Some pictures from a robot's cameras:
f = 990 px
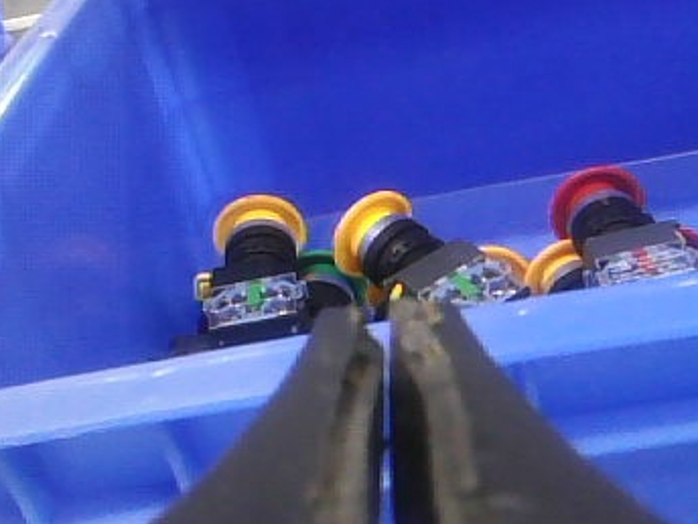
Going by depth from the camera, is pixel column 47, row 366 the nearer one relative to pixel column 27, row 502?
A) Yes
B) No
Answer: B
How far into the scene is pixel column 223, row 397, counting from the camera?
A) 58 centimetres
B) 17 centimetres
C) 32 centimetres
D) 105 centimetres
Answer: B
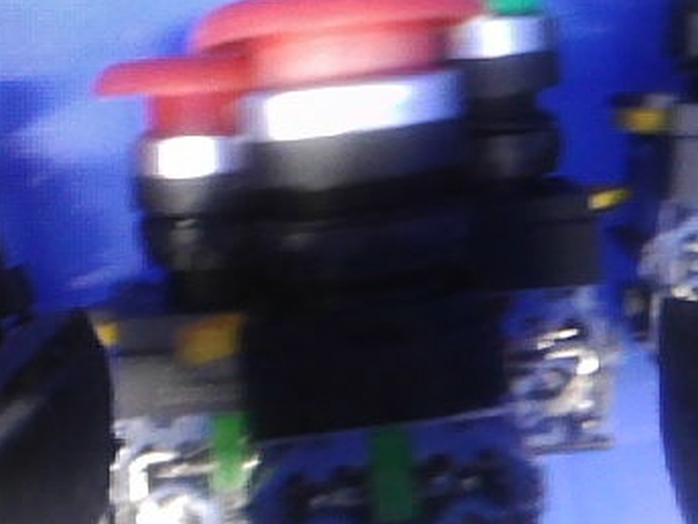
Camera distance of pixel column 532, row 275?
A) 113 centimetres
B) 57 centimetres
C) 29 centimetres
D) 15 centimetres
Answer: D
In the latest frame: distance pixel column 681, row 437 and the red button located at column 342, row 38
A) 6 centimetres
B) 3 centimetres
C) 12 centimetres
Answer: A
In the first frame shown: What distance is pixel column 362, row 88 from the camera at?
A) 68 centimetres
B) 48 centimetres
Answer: B
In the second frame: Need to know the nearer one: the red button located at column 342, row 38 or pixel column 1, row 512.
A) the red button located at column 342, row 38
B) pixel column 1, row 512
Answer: B
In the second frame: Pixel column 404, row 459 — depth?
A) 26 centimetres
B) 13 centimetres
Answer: B
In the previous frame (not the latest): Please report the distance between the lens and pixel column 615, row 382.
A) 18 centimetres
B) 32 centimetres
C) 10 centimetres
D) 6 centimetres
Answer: A
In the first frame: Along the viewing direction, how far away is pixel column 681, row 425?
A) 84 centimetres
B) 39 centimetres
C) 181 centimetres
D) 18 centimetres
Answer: D
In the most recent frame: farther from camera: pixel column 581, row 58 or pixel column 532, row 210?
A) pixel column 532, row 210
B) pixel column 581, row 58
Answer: B
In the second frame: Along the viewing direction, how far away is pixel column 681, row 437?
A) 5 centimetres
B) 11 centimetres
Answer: B
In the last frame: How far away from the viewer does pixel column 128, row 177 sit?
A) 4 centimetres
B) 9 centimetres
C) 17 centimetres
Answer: C
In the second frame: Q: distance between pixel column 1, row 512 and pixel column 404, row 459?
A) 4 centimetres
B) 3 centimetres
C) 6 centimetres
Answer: C
